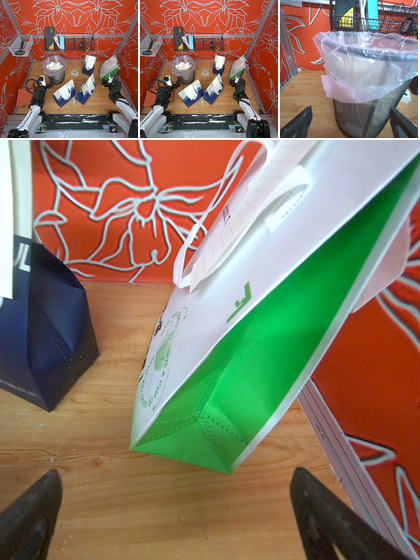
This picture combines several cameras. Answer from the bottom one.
**Looking at the gripper, is the green bag seen at [267, 360] off to its left or its right?**
Measured against the claw, the green bag seen at [267, 360] lies right.

**Guess how far the green bag seen at [267, 360] is from the lens. Round it.**
The green bag seen at [267, 360] appears at a camera distance of 7 inches.

